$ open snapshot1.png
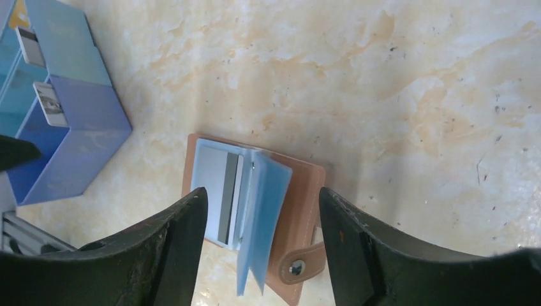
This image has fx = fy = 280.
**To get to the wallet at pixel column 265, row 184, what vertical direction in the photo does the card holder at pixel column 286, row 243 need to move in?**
Up

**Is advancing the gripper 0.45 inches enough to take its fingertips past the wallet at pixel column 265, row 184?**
No

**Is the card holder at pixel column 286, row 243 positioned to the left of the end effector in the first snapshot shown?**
No

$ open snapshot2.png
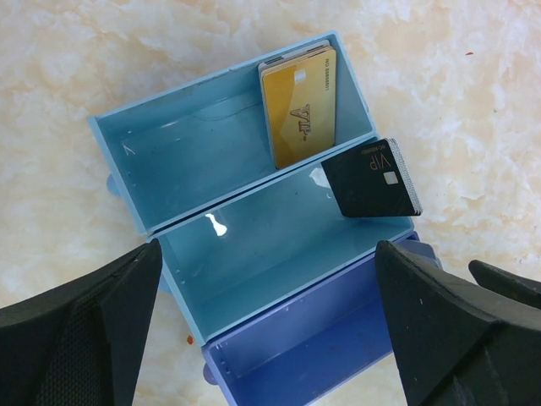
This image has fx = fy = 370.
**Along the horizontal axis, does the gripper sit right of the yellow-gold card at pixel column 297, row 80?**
No

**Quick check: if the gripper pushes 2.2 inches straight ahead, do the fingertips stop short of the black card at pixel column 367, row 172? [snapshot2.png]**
Yes

